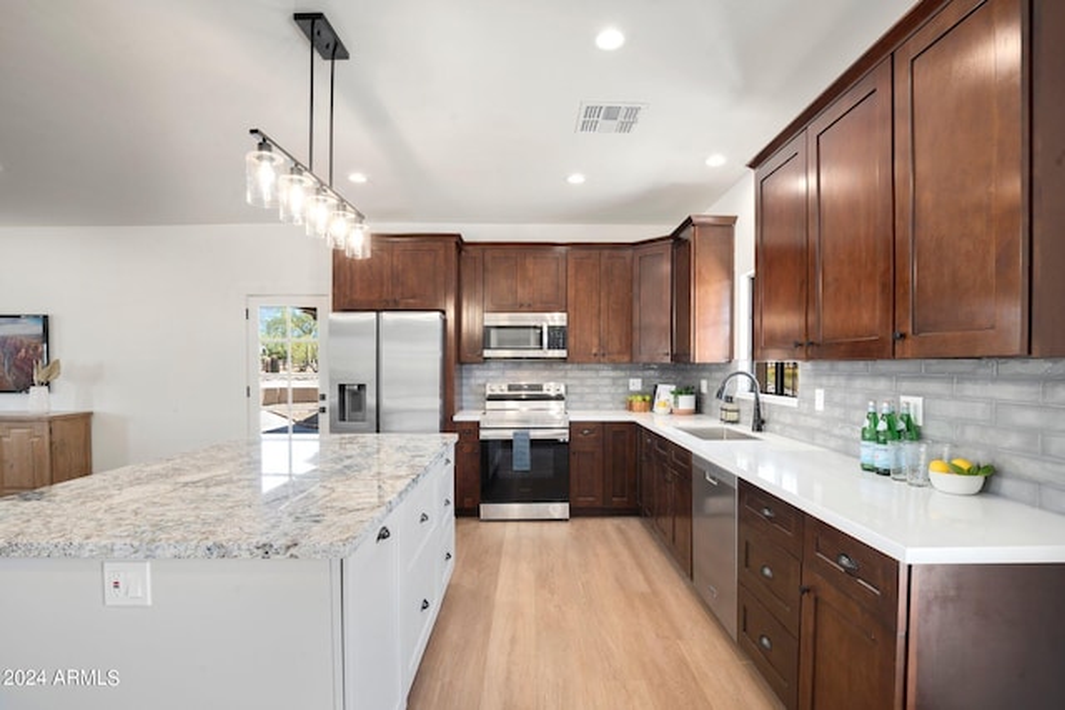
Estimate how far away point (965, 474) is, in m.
1.51
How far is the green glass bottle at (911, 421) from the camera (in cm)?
180.4
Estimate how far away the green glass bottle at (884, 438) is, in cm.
182.0
